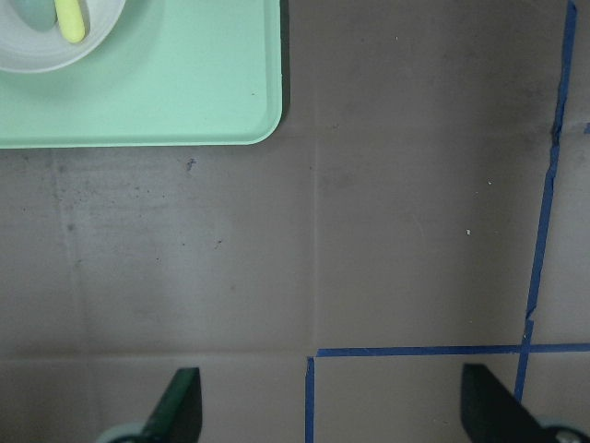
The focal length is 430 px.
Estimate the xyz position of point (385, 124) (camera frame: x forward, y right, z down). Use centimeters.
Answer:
(40.1, 8.4, -9.3)

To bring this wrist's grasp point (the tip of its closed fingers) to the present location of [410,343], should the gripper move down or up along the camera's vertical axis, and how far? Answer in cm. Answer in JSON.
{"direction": "down", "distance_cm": 7.2}

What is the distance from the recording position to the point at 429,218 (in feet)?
1.395

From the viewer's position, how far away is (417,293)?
446 millimetres

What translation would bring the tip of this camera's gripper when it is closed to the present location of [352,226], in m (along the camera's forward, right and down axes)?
(0.266, 0.044, -0.054)

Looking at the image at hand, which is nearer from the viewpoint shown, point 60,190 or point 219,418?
point 60,190

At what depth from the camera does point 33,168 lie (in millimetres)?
409

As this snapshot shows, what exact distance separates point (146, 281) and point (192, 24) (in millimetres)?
252

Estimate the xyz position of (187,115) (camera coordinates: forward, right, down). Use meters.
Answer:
(0.397, -0.101, -0.100)

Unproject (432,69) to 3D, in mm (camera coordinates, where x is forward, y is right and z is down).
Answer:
(389, 124, -139)

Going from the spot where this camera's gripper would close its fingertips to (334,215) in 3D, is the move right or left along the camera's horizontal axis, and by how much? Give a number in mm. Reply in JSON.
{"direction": "right", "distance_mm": 25}

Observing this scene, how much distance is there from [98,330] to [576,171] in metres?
0.511

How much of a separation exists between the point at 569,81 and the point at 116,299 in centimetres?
48.8

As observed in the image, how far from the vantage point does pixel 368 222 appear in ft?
1.397

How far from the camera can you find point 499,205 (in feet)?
1.385

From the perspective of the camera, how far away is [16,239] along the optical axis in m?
0.427

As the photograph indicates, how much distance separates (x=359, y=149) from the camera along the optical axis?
0.407 meters

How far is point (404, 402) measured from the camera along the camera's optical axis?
481mm

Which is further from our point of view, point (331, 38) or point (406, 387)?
point (406, 387)

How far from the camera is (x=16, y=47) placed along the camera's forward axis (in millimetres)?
379

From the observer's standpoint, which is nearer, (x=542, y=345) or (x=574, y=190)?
(x=574, y=190)

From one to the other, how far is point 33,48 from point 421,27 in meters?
0.346

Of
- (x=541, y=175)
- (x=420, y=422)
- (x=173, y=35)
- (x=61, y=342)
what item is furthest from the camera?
(x=420, y=422)

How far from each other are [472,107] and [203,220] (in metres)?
0.278

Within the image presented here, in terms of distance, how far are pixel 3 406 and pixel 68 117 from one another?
0.337 metres

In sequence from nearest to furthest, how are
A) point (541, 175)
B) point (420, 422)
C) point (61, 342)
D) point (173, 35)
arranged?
1. point (173, 35)
2. point (541, 175)
3. point (61, 342)
4. point (420, 422)

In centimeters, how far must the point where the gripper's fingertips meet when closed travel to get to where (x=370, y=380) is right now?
34.0
